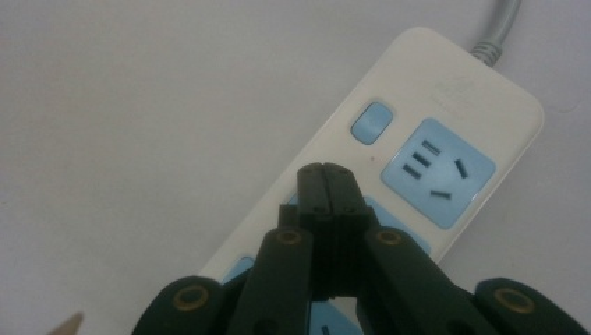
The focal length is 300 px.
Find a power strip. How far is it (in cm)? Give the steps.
Pixel: (431, 129)
Opposite edges: (311, 140), (445, 251)
Apparent size = sqrt((445 - 311)^2 + (251 - 140)^2) = 174 px
Real size ≈ 6.9 cm
Depth = focal length * real size / apparent size = 300 * 6.9 / 174 = 11.9 cm
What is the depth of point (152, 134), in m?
0.167
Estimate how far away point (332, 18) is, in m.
0.167
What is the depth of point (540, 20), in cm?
15.6
